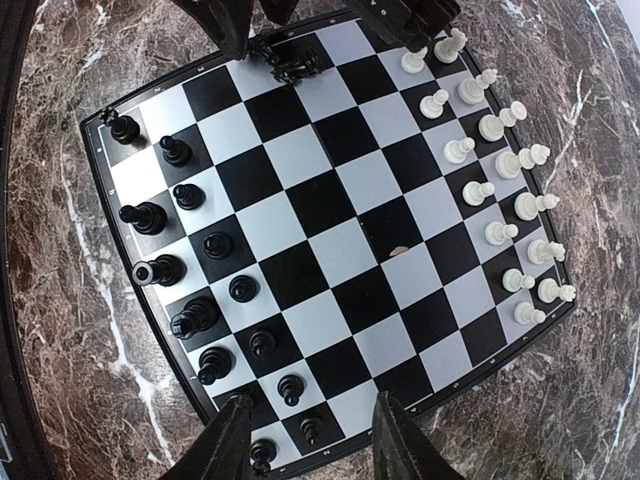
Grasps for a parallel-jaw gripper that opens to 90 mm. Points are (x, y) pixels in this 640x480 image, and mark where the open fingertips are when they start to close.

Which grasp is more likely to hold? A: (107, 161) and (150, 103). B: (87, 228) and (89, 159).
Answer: A

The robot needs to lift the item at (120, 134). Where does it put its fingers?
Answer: [[104, 151], [141, 104]]

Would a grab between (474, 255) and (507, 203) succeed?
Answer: Yes

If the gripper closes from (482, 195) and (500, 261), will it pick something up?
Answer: No

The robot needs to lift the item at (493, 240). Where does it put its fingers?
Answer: [[474, 253], [515, 213]]

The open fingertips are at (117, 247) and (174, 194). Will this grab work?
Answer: Yes

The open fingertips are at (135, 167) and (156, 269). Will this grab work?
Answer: No

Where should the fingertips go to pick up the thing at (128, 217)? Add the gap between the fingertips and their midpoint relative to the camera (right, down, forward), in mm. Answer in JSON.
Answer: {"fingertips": [[115, 210], [176, 224]], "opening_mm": 41, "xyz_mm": [-96, -14, 183]}

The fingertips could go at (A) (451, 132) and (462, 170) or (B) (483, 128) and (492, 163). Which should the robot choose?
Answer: A

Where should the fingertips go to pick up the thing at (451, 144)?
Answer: [[435, 154], [474, 150]]

